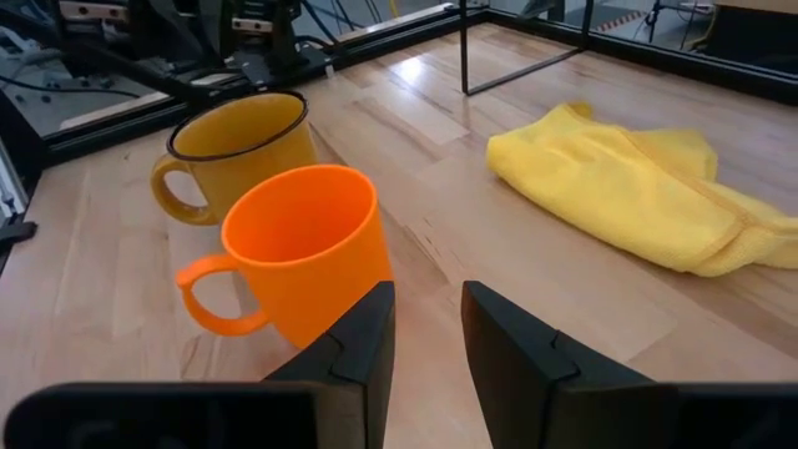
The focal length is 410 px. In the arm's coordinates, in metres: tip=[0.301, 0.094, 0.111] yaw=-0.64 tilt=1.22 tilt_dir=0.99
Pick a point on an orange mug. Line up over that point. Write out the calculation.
Orange mug: at (307, 245)
Where the gripper would land: below the image
Error right in the image ≈ -0.086 m
Error up in the image ≈ 0.127 m
Image right, in the arm's axes = (cos(yaw), sin(yaw)) = (cos(-0.64), sin(-0.64)) = (0.802, -0.597)
Image up, in the arm's axes = (-sin(yaw), cos(yaw)) = (0.597, 0.802)
Move = error right * image right + error up * image up = -0.086 * (0.802, -0.597) + 0.127 * (0.597, 0.802) = (0.007, 0.153) m
Target = tip + move = (0.301, 0.094) + (0.007, 0.153) = (0.308, 0.247) m
Distance to move = sqrt(0.007^2 + 0.153^2) = 0.153 m
Lined up already (within 0.02 m)? 0.153 >= 0.02, so no
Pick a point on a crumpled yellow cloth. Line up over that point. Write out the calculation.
Crumpled yellow cloth: at (636, 187)
Where the gripper would land: below the image
Error right in the image ≈ 0.142 m
Error up in the image ≈ 0.162 m
Image right, in the arm's axes = (cos(yaw), sin(yaw)) = (cos(-0.64), sin(-0.64)) = (0.802, -0.597)
Image up, in the arm's axes = (-sin(yaw), cos(yaw)) = (0.597, 0.802)
Move = error right * image right + error up * image up = 0.142 * (0.802, -0.597) + 0.162 * (0.597, 0.802) = (0.211, 0.045) m
Target = tip + move = (0.301, 0.094) + (0.211, 0.045) = (0.512, 0.139) m
Distance to move = sqrt(0.211^2 + 0.045^2) = 0.216 m
Lined up already (within 0.02 m)? 0.216 >= 0.02, so no
